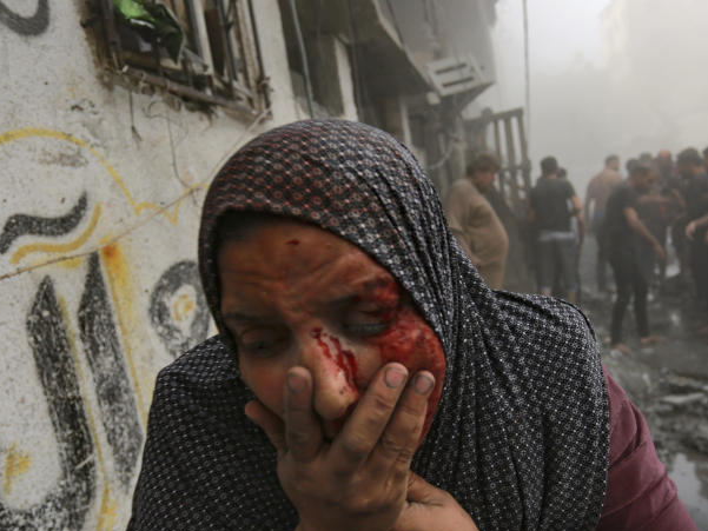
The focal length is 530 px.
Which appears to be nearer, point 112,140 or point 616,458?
point 616,458

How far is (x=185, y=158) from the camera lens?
265 centimetres

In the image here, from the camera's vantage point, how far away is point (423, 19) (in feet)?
40.0

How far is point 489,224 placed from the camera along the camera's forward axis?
16.8 ft

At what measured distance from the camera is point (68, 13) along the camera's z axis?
197 centimetres

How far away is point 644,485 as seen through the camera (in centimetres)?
95

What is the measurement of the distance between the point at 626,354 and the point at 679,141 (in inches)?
1748

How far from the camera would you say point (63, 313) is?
1712 mm

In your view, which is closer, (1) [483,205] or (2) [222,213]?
(2) [222,213]

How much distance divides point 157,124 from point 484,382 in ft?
6.69

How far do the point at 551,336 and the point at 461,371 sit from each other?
192 millimetres

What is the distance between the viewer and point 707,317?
626 centimetres

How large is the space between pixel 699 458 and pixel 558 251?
12.1 feet

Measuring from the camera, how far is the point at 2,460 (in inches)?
55.4

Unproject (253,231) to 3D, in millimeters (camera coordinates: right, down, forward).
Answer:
(-142, -47, 767)

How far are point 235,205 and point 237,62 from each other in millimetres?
2889

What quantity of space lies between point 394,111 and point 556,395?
7.37 metres

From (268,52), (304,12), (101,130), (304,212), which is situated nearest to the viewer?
(304,212)

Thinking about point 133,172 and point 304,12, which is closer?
point 133,172

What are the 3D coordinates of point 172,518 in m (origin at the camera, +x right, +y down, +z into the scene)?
(-0.32, 0.45, 0.91)

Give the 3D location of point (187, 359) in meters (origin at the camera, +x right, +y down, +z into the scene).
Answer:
(-0.33, 0.19, 1.05)

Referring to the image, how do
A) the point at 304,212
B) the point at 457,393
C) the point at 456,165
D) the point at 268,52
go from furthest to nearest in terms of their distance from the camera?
the point at 456,165
the point at 268,52
the point at 457,393
the point at 304,212

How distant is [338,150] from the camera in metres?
0.83
